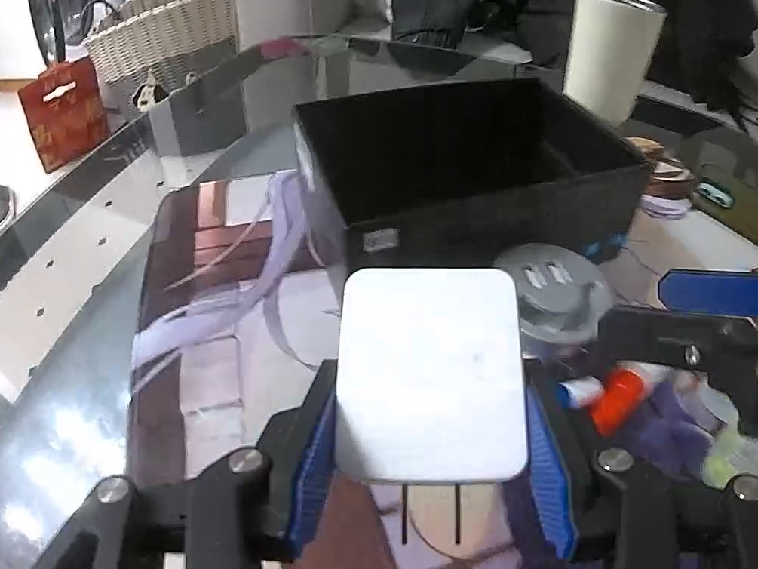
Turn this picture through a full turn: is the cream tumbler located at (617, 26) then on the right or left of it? right
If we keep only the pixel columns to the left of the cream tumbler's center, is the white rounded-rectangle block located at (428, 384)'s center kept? yes
